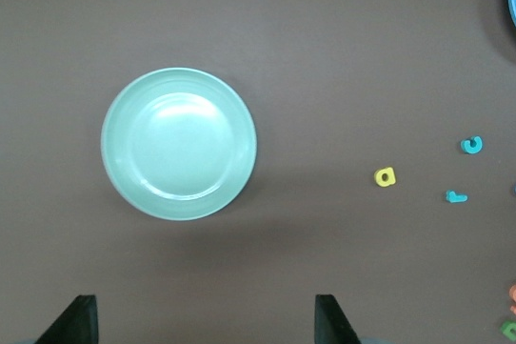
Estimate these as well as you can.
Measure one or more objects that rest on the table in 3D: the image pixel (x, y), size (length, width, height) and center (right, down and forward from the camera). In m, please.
- mint green plate: [177, 143], [0.193, 0.193, 0.023], [-0.103, -0.036, 0.482] m

